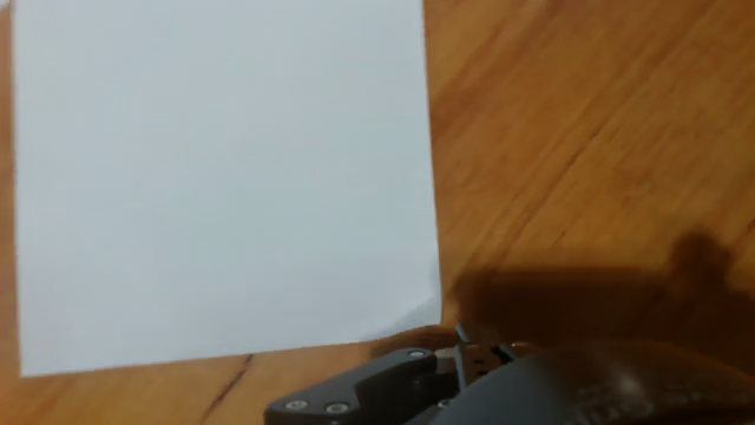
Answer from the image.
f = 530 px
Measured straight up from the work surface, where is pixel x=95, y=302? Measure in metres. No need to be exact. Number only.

0.00

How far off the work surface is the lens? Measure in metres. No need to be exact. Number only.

0.27

